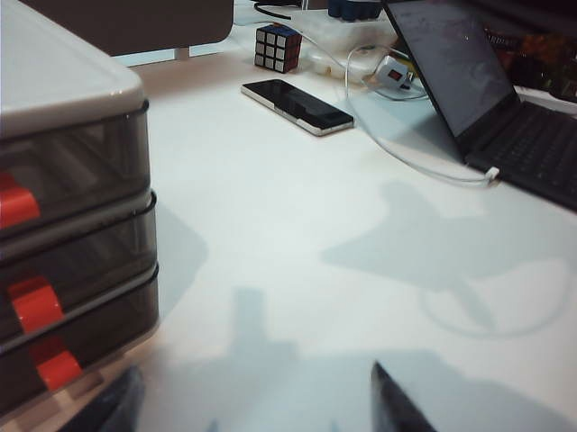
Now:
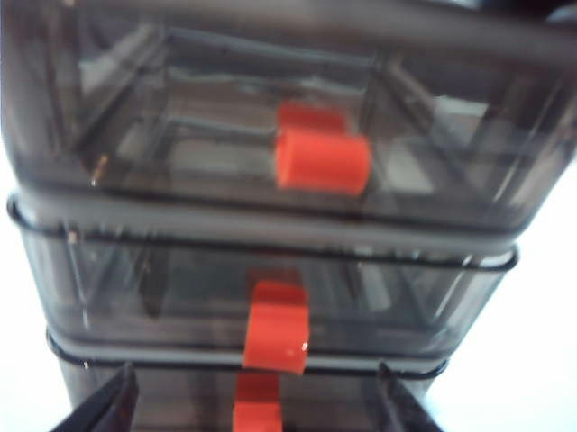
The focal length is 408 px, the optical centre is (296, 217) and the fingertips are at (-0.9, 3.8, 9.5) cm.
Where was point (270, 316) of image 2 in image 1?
[26, 302]
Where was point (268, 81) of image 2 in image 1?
out of view
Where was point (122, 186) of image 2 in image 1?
out of view
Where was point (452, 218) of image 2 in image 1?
[112, 195]
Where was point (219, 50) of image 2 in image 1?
out of view
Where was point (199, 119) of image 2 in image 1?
out of view
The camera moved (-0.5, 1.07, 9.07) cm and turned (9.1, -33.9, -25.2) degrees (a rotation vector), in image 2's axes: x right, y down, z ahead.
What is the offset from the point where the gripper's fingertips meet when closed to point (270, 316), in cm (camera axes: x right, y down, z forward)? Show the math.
In image 1: (26, 302)
Lens distortion: small
With the camera's turn undone = (26, 302) rotated by (-9.1, 33.9, 25.2) degrees = (269, 292)
Shift in y = 292 − 316 = -24 px
Pixels from centre = 292 − 217 = 75 px
Depth = (focal length × move down − pixels from centre × move ahead) ÷ shift = (408 × 1.07 − 75 × 9.07) ÷ (-24) = (436.56 − 680.25) ÷ (-24) = -243.69 ÷ (-24) = 10.2 cm
Right of the camera = (x − centre x) × depth ÷ focal length = (270 − 296) × 10.2 ÷ 408 = -0.7 cm
Down from the camera = (y − centre y) × depth ÷ focal length = (316 − 217) × 10.2 ÷ 408 = 2.5 cm
From the fingertips = (right, down, depth) − fingertips = (-0.7, 2.5, 10.2) − (-0.9, 3.8, 9.5) = (0.2, -1.3, 0.7) cm
Is that point where the fingertips would close? maybe
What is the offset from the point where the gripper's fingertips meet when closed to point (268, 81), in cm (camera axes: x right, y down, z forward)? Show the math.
In image 1: out of view, so can't triangulate
Depth by eye ≈ 8.3 cm
Right of the camera = (x − centre x) × depth ÷ focal length = (268 − 296) × 8.3 ÷ 408 = -0.6 cm
Down from the camera = (y − centre y) × depth ÷ focal length = (81 − 217) × 8.3 ÷ 408 = -2.8 cm
From the fingertips = (right, down, depth) − fingertips = (-0.6, -2.8, 8.3) − (-0.9, 3.8, 9.5) = (0.3, -6.6, -1.2) cm
Is that point where the fingertips would close? no
